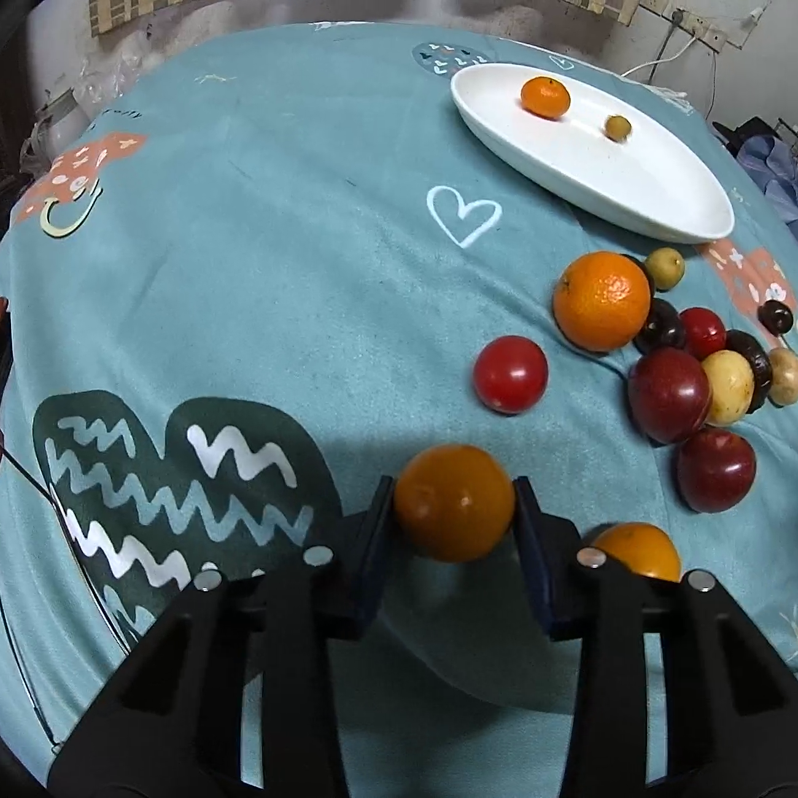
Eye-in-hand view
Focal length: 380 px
Question: Looking from the small orange fruit seen at <454, 494> in the image, is the white plate seen at <649, 184> up or down? Format: JSON
Answer: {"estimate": "up"}

Question: Would a 5.7 cm gap between the fingers be too small for the small orange fruit seen at <454, 494>? Format: JSON
Answer: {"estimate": false}

Question: Which way across the photo must the white plate seen at <649, 184> be dragged so that it reaches the small orange fruit seen at <454, 494>? Answer right or left. Format: JSON
Answer: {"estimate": "left"}

Question: The round orange fruit seen at <543, 95> doesn't move. Which direction in the frame, up or down, does the small orange fruit seen at <454, 494> have to travel to reach it? Format: JSON
Answer: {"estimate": "up"}

Question: If the small orange fruit seen at <454, 494> were pushed to the white plate seen at <649, 184>, would it move closer to the viewer or farther from the viewer? Format: JSON
Answer: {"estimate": "farther"}

Question: Which way sideways should the round orange fruit seen at <543, 95> move so that it sits halfway across the photo horizontally? Format: JSON
Answer: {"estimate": "left"}

